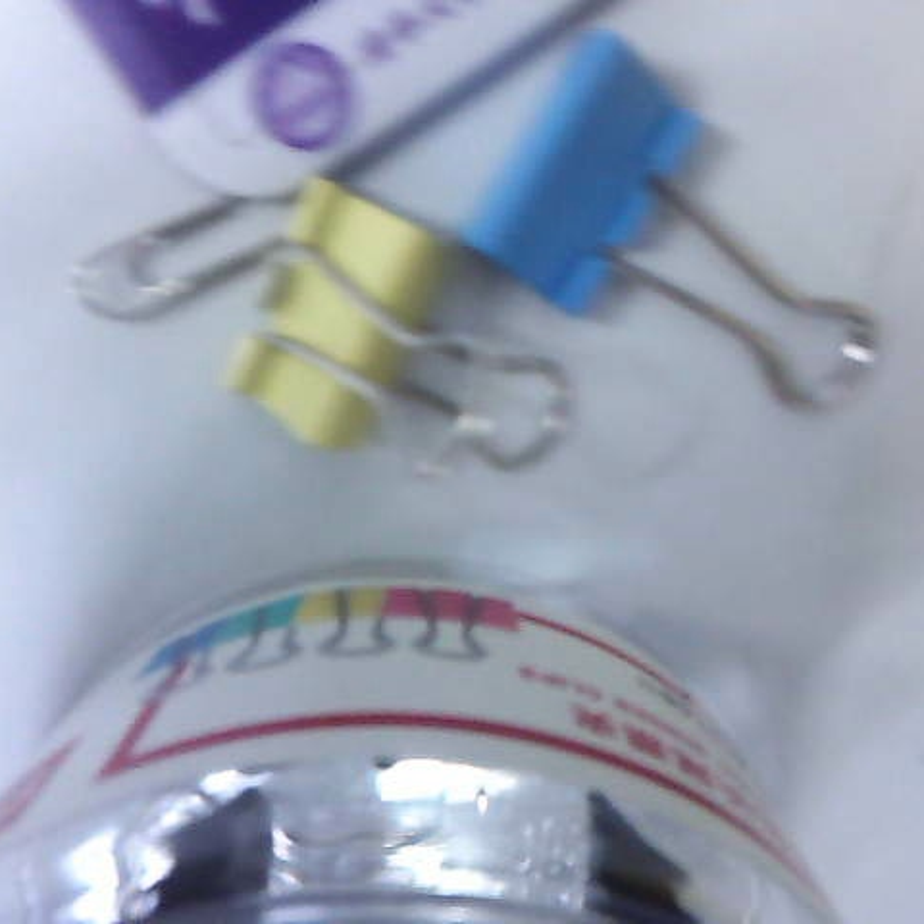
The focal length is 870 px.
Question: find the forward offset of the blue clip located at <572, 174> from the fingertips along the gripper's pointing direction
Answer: ~3.5 centimeters

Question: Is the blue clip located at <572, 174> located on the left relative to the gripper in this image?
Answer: no

